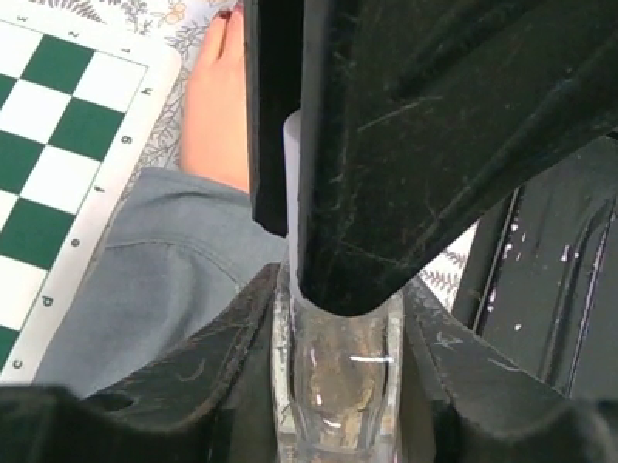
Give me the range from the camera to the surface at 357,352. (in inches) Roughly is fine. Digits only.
4
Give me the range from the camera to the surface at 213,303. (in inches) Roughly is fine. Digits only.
13
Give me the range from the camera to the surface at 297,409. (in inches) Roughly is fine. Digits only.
5
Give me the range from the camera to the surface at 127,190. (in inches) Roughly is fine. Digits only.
17
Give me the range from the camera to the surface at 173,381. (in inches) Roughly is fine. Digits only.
3
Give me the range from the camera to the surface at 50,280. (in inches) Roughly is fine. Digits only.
16
